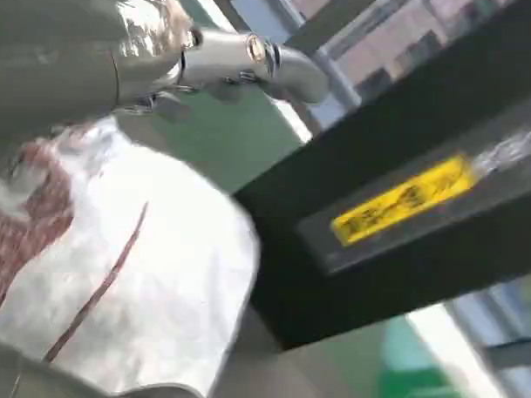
For a 3.1 cm opening, is the yellow label narrow enough? Yes or no?
yes
how long the yellow label in real life
A rough figure will do.
It's about 9 cm long.
What depth does the camera see the yellow label at? A rough figure will do.
Around 21 cm.
